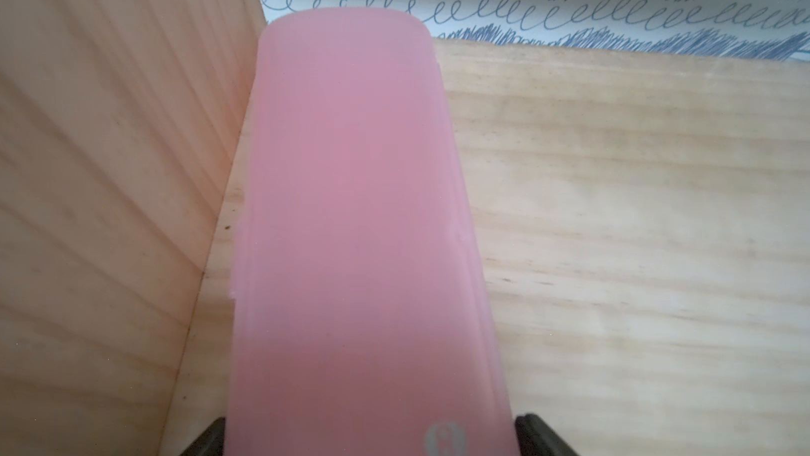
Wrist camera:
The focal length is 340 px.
(1) To have my jaws aim straight at the pink case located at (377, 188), which way in my camera view: up or down?
Solution: Up.
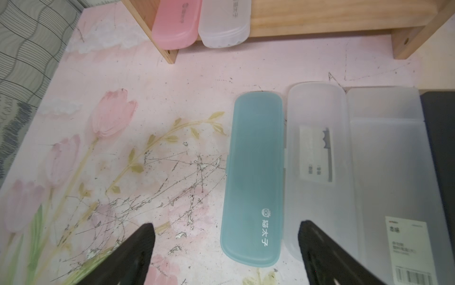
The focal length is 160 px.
(2) To have my jaws aim straight at the pink case located at (174, 30), which way in my camera view: up or down?
Solution: Up.
